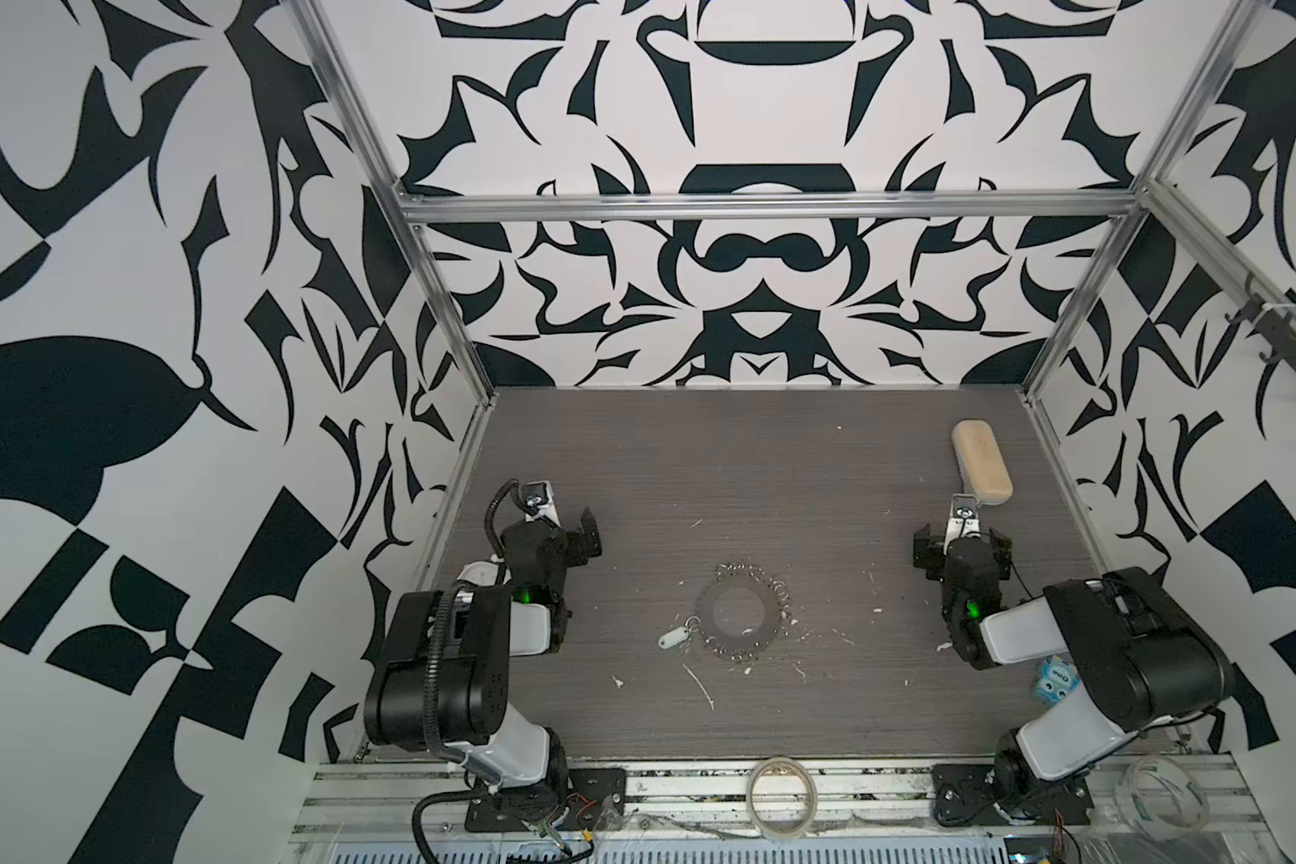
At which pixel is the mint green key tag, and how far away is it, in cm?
(669, 638), 89.2 cm
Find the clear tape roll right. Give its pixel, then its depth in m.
(1131, 812), 0.729 m
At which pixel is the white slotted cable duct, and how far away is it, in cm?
(588, 859), 71.6 cm
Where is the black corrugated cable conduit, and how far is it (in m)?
(432, 655), 0.431 m
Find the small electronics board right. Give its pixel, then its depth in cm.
(1032, 856), 73.7 cm
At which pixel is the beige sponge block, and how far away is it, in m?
(985, 473), 1.059 m
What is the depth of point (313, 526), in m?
0.794
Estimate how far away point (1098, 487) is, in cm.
106.8
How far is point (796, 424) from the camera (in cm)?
122.3
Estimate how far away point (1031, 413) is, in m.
1.241
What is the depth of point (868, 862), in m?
0.716
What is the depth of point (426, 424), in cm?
106.2
